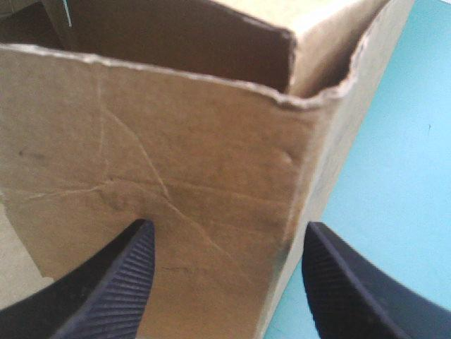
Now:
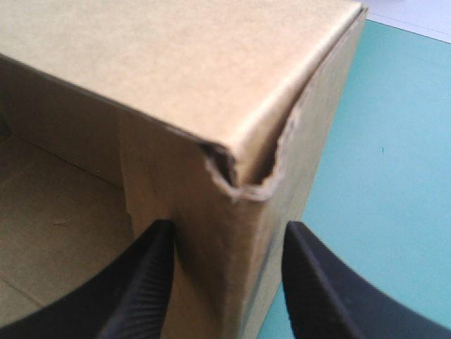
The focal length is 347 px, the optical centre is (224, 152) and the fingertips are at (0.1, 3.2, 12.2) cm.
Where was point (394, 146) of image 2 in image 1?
[443, 124]
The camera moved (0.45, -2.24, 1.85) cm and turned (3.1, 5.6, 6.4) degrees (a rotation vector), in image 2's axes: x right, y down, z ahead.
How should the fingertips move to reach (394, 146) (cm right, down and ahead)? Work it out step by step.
Match in image 1: (443, 124)
Lens distortion: small
Corrected for the turn = (443, 124) rotated by (-3.1, -5.6, -6.4) degrees = (394, 123)
Disparity in y = 123 - 146 = -23 px
Pixels from centre = 123 - 152 = -29 px
Depth = (focal length * move down - pixels from centre * move ahead) / disparity = (347 * (-2.24) - (-29) * 1.85) / (-23) = (-777.28 - (-53.65)) / (-23) = -723.63 / (-23) = 31.5 cm
Right of the camera ≈ 15.2 cm
Down from the camera ≈ -0.6 cm
Offset = (right, down, depth) - fingertips = (15.2, -0.6, 31.5) - (0.1, 3.2, 12.2) = (15.1, -3.8, 19.3) cm
Would the fingertips close on that exact spot? no
